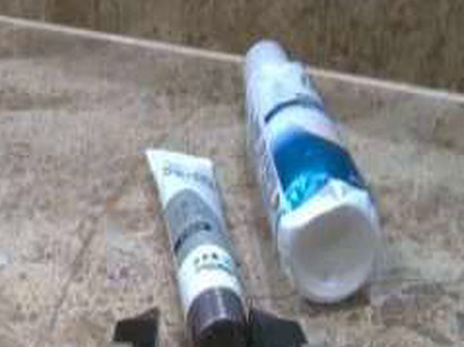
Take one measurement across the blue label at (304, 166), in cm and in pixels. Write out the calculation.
Real span ≈ 2.7 cm
Opposite edges: (278, 173), (347, 155)
Apparent span = √((347 - 278)² + (173 - 155)²) = 71 px
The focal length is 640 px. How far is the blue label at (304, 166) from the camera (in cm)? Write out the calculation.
Distance from the camera = focal length · real span / apparent span = 640 · 2.7 / 71 = 24.3 cm
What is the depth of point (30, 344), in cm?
24.1
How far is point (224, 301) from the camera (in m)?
0.217
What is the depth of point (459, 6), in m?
0.330
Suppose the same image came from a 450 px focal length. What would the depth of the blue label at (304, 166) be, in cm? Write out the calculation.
Distance from the camera = focal length · real span / apparent span = 450 · 2.7 / 71 = 17.1 cm
